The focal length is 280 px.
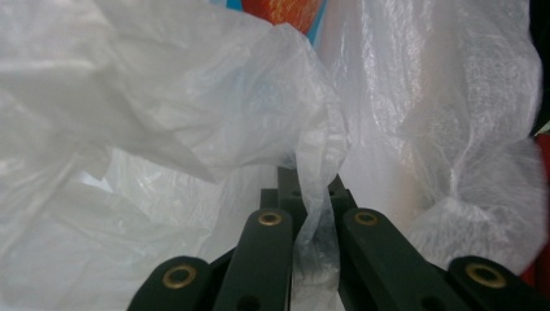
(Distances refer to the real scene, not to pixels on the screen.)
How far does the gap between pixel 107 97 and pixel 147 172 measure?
42 mm

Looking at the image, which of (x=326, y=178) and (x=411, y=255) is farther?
(x=326, y=178)

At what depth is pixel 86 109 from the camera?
13.9 cm

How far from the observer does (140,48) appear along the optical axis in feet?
0.448

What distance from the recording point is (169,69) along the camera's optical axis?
0.440ft

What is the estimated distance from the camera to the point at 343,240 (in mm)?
74

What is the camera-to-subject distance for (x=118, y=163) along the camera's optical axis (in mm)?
147

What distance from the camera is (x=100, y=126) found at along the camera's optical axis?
0.144m

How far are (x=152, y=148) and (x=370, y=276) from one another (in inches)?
4.97

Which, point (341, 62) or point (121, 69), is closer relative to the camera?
point (121, 69)

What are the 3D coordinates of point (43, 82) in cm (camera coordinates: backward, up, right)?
(-13.0, 3.4, -10.8)

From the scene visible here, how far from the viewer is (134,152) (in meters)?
0.149

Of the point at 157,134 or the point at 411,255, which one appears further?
the point at 157,134

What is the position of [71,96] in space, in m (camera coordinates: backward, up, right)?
(-0.136, 0.029, -0.099)

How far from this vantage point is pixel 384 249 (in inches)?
2.43

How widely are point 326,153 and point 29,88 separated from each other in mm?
136

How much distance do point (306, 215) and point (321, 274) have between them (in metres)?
0.016
